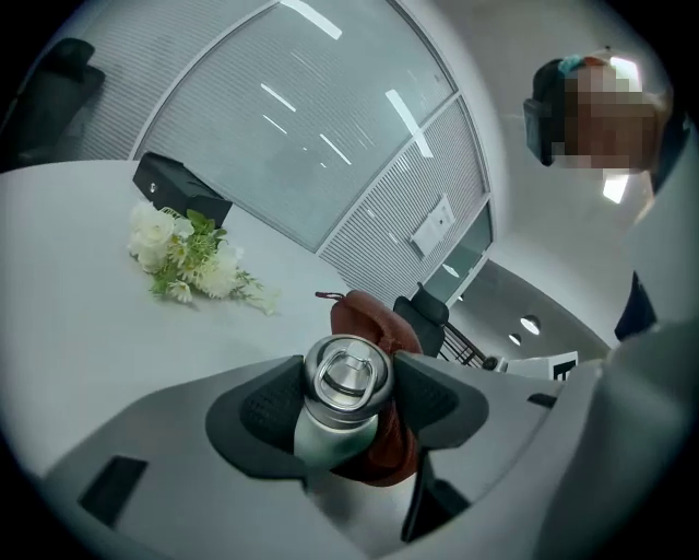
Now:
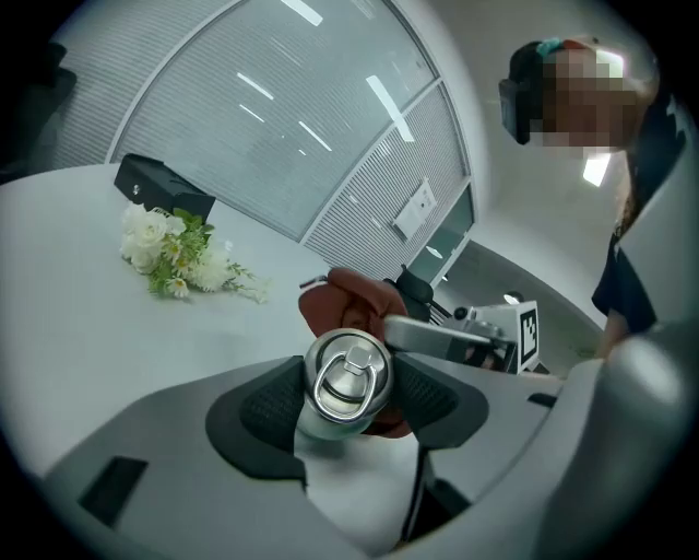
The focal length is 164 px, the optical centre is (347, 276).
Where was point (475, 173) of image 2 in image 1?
[494, 190]
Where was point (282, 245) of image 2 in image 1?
[297, 255]
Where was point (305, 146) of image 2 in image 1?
[325, 158]
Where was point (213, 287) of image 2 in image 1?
[220, 294]
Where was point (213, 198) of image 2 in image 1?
[230, 203]
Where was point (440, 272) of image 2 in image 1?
[456, 292]
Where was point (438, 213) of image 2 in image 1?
[457, 231]
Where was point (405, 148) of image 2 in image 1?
[424, 163]
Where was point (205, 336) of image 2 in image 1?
[204, 345]
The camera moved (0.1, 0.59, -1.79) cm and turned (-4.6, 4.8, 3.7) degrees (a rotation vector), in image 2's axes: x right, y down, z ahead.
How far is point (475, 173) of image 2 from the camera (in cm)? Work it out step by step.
Same point in image 1: (494, 190)
Lens distortion: too large to triangulate
Depth by eye ≈ 142.2 cm
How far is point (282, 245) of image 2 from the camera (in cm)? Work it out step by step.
Same point in image 1: (297, 255)
Lens distortion: small
With the camera's turn undone = (297, 255) rotated by (4.6, -4.8, -3.7) degrees = (279, 244)
Shift in x = 279 - 282 = -3 px, too small to triangulate
Depth by eye ≈ 65.8 cm
